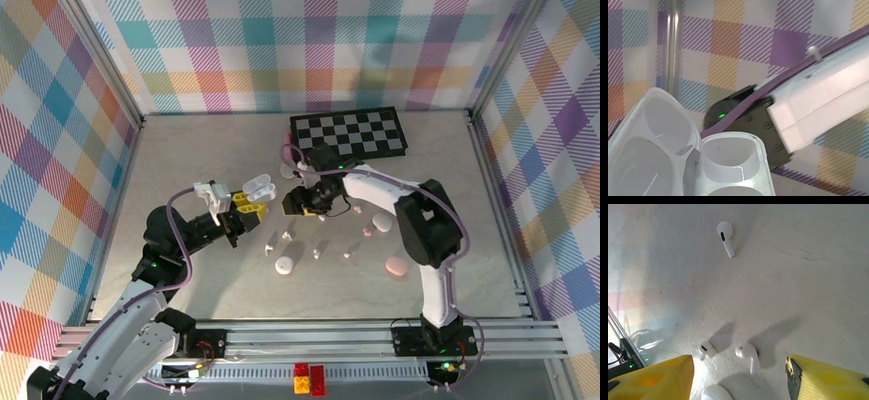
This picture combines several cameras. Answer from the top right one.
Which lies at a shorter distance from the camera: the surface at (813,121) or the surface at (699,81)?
The surface at (813,121).
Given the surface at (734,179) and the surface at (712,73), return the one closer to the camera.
The surface at (734,179).
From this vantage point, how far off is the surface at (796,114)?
About 25.5 cm.
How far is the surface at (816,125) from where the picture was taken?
About 26.1 cm.
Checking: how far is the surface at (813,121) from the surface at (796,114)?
About 1.6 cm.
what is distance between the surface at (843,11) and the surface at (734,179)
About 73.1 cm.
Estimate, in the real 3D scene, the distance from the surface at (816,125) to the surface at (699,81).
About 70.3 cm.
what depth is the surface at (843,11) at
About 73.6 cm.
